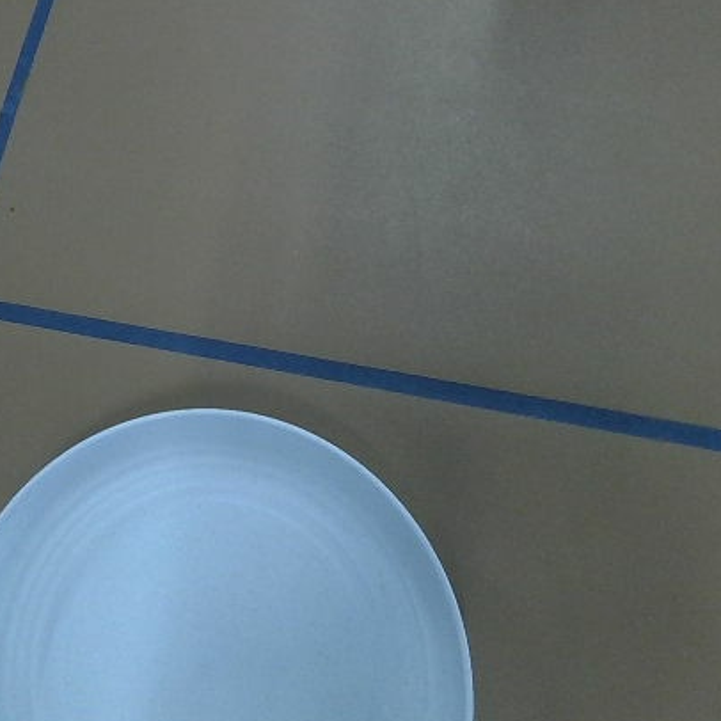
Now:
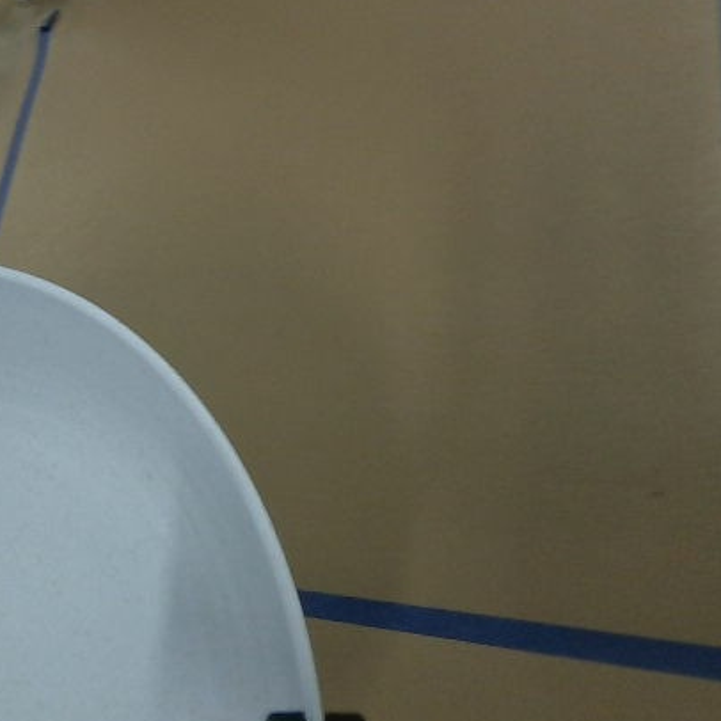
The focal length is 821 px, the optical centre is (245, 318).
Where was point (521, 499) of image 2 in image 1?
out of view
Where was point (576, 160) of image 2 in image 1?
out of view
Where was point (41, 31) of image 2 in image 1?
out of view
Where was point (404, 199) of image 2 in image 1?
out of view
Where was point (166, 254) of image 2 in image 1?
out of view
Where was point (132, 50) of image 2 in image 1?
out of view
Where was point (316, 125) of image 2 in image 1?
out of view
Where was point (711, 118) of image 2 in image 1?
out of view
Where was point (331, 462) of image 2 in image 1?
out of view
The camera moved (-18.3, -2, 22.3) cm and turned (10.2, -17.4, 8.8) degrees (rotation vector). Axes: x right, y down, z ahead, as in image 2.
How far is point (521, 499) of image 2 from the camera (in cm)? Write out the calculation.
Match in image 1: out of view, so can't triangulate
Depth by eye ≈ 29.8 cm
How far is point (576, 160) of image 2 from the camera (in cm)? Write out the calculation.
Match in image 1: out of view, so can't triangulate
Depth by eye ≈ 33.7 cm
